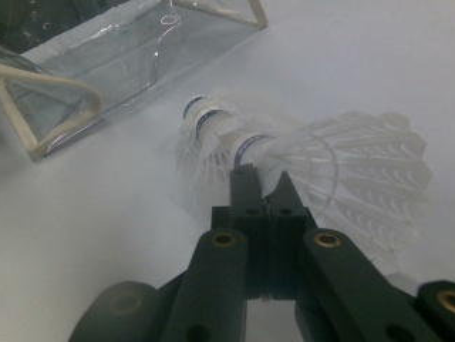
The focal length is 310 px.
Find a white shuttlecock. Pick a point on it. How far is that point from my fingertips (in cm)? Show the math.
Where the fingertips would meet: at (253, 188), depth ≈ 11.2 cm
White shuttlecock: at (233, 138), depth ≈ 16.5 cm
Ahead = object depth − fingertip depth = 16.5 − 11.2 = 5.3 cm
Right of the fingertips ≈ -0.6 cm
Down from the fingertips ≈ -2.3 cm
Total distance = √(ahead² + right² + down²) = √(5.3² + (-0.6)² + (-2.3)²) = 5.8 cm
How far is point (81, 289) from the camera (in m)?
0.156
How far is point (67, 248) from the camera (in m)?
0.176
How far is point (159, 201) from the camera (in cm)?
18.4
